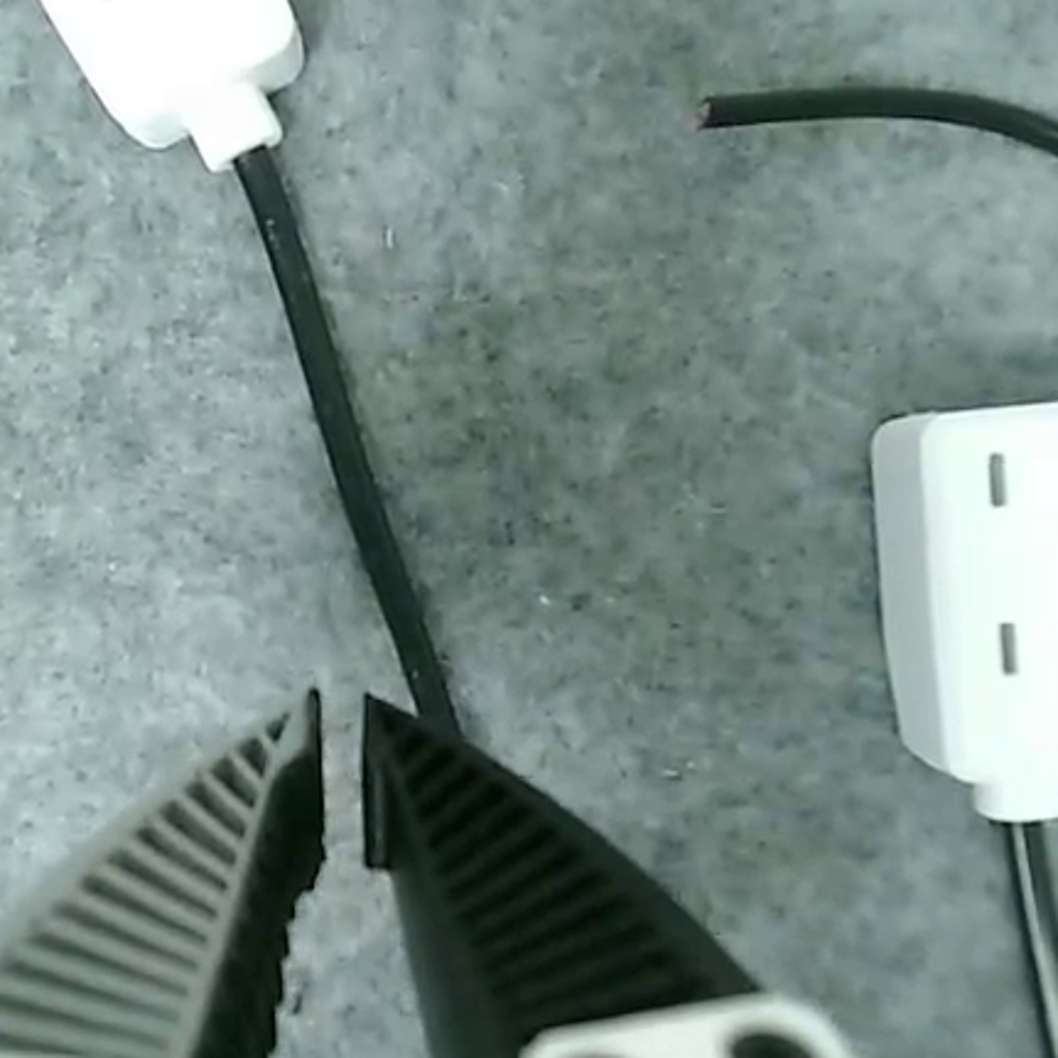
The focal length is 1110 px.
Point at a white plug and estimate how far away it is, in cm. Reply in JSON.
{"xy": [1015, 511], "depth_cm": 14.2}
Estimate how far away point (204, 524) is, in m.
0.15
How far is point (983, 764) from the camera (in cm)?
14.9
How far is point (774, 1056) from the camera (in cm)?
7.4
